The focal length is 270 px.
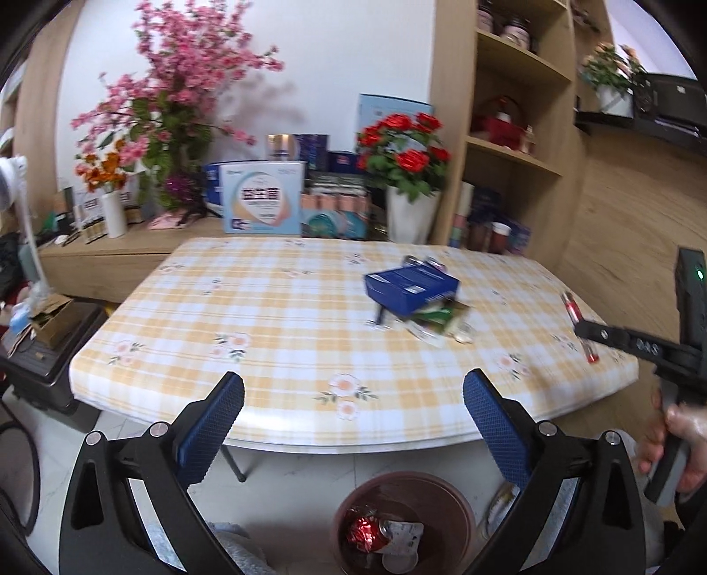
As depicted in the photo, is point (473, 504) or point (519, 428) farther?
point (473, 504)

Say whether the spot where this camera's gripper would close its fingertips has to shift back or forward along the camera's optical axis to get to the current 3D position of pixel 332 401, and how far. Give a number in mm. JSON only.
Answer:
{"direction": "forward", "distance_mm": 183}

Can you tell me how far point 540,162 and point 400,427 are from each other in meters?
0.878

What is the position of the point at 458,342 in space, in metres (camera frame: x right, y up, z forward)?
(0.179, -0.081, 0.428)

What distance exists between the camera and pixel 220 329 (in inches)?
15.76

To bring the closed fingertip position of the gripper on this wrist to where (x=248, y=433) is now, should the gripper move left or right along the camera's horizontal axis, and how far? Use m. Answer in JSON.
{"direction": "left", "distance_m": 0.120}

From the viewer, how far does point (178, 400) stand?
10.89 inches

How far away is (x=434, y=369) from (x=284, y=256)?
1.443ft

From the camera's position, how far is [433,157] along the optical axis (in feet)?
2.358

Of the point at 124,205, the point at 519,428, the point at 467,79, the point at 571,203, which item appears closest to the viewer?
the point at 519,428

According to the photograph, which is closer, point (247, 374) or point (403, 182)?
point (247, 374)

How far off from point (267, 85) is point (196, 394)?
1.101 metres

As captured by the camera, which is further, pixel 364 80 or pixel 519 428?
pixel 364 80

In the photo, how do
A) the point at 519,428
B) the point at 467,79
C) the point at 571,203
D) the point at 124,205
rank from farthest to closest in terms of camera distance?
the point at 124,205 > the point at 571,203 > the point at 467,79 > the point at 519,428

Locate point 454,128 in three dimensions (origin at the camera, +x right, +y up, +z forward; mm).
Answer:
(308, 498, 668)

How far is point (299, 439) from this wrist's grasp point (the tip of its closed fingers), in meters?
0.206

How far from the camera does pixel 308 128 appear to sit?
3.026 ft

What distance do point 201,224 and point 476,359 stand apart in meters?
1.021

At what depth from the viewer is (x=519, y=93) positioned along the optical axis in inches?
29.97

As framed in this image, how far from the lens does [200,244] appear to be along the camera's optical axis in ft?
2.237

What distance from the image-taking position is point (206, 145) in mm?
891

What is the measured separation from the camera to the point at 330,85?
0.828 metres

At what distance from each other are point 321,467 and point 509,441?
754mm

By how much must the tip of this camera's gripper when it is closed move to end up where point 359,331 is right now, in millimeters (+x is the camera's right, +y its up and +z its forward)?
(12, -25, 303)

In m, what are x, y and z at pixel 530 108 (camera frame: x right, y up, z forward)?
(0.735, 0.762, 0.738)

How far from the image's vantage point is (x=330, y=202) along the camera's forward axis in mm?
744

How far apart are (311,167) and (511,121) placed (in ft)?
2.686
